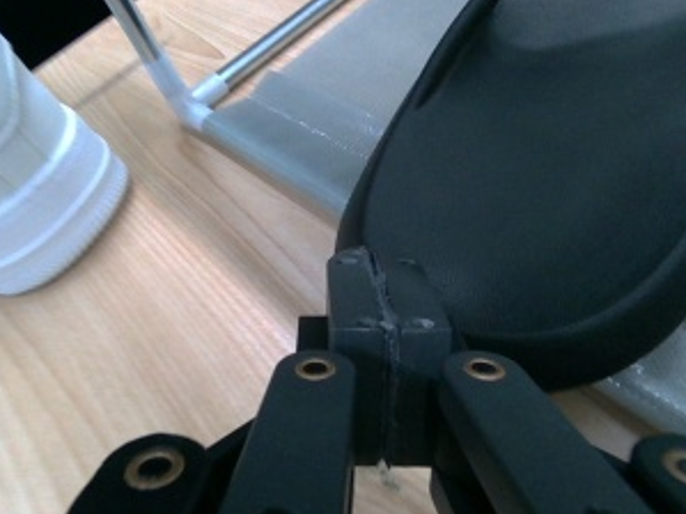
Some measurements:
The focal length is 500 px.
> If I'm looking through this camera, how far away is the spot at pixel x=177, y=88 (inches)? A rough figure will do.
Maybe 9 in.
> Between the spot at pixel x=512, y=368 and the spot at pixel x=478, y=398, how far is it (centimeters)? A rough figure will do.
Around 1 cm, point to point.
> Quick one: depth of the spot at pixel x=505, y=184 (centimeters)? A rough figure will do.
It's 12 cm away.
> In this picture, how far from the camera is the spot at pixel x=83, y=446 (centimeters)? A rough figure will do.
It's 15 cm away.
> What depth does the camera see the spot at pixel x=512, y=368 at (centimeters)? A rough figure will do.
It's roughly 7 cm from the lens.
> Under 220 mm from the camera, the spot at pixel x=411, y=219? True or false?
True.
